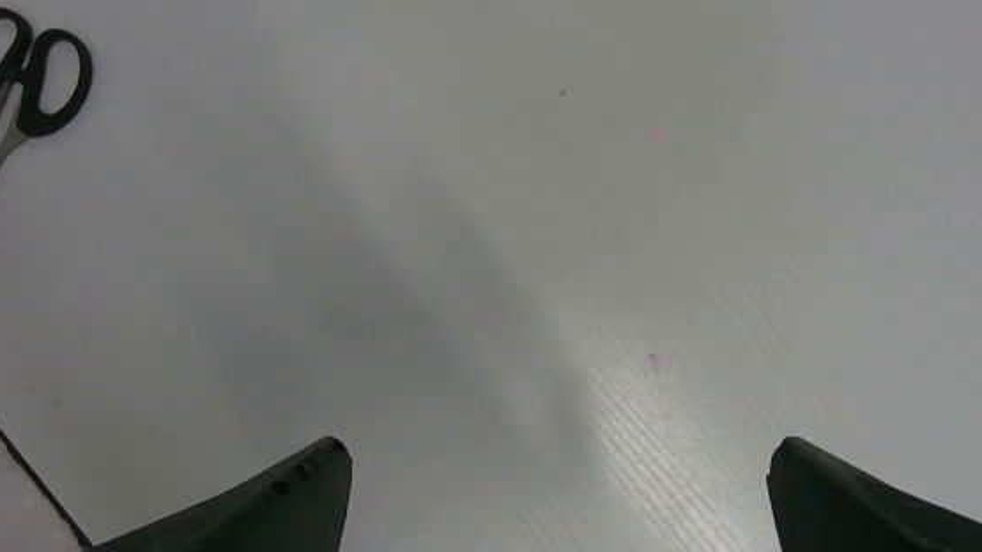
is the scissor handle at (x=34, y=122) sitting to the left of the fingers? Write 1 for yes and 0 for no. 1
For horizontal centring in the photo, must the larger scissors travel left or right? right
